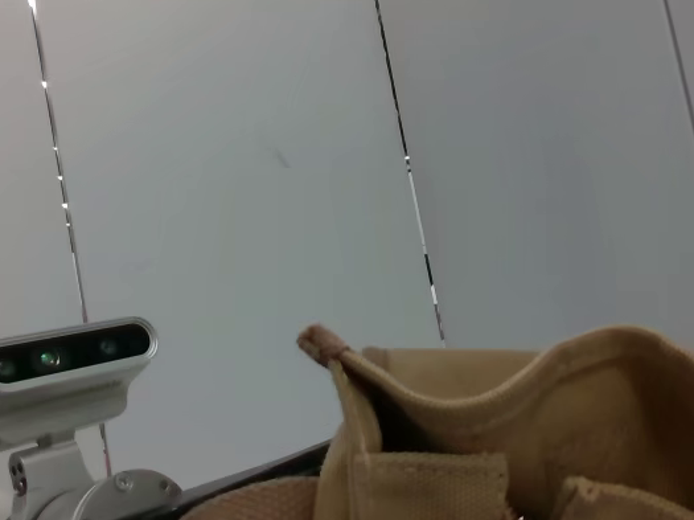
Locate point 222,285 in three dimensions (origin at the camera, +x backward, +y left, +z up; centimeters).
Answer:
(-85.2, 13.3, -2.7)

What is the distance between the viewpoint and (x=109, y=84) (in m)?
0.816

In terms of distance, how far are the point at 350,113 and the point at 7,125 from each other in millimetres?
375

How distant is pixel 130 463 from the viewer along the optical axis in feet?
2.596

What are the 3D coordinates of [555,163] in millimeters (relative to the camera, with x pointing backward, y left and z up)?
(-751, -194, 90)

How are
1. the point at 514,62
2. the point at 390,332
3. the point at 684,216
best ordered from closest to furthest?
1. the point at 684,216
2. the point at 514,62
3. the point at 390,332

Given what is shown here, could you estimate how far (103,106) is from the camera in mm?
811

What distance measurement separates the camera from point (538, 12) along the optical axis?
2.435 feet

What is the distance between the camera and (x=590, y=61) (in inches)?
27.50

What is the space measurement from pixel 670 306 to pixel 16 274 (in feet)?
1.917

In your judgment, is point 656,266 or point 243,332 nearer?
point 656,266

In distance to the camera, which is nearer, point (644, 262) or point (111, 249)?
point (644, 262)

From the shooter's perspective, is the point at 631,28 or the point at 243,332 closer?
the point at 631,28

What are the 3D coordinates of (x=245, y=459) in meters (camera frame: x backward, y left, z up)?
(-0.846, 0.107, -0.211)

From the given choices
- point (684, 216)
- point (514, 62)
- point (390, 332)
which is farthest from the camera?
point (390, 332)

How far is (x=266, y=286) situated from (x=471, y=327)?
23.1 centimetres

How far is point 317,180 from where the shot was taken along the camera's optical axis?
0.912m

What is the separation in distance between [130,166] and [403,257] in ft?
1.086

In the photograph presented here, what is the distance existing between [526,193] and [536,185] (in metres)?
0.016

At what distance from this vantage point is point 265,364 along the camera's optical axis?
2.839 ft

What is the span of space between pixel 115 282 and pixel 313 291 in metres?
0.218

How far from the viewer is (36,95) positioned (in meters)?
0.782

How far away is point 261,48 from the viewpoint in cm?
89.6
